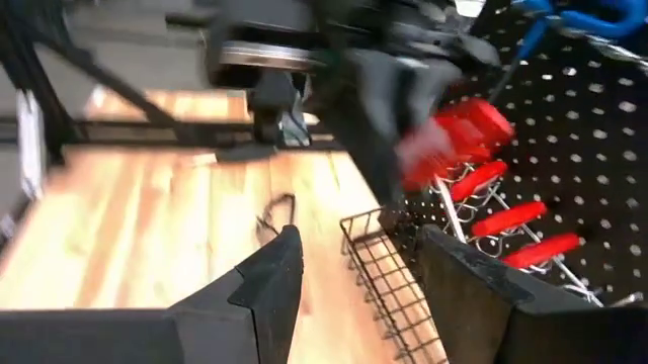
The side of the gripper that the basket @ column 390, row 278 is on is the right.
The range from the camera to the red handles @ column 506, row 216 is 27.9cm.
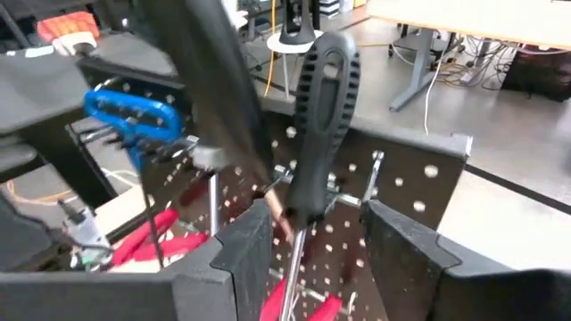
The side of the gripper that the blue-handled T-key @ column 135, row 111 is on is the left.
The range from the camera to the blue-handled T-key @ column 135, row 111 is 20.7cm.
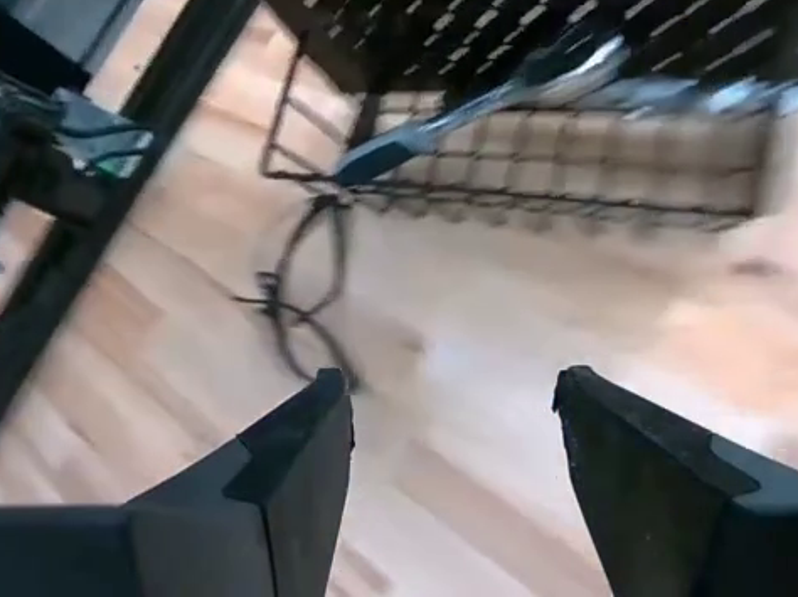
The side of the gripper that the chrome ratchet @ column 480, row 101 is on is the right.
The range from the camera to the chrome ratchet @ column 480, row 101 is 29.7cm.
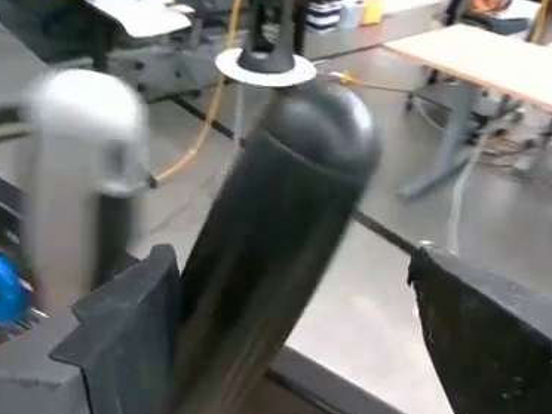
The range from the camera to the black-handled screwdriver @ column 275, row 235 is 8.5cm.
